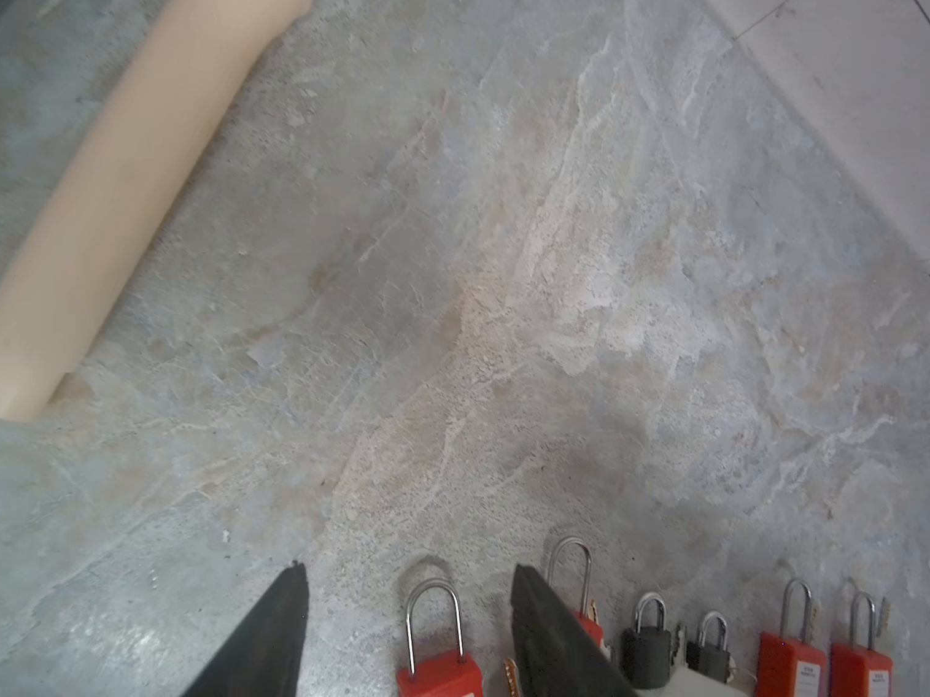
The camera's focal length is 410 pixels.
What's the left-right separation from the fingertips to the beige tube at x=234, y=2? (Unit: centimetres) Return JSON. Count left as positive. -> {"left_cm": 6.7}
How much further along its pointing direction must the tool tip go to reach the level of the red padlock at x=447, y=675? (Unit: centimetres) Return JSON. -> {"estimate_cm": 5.3}
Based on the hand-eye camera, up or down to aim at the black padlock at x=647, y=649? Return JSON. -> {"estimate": "down"}
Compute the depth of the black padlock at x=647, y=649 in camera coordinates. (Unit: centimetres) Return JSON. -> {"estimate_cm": 25.0}
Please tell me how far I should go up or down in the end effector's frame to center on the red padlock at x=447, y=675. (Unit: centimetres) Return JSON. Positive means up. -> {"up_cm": -13.6}
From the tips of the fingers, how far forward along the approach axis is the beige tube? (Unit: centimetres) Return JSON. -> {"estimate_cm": 14.5}
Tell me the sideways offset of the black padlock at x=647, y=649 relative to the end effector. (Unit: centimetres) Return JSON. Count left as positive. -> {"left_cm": -14.8}
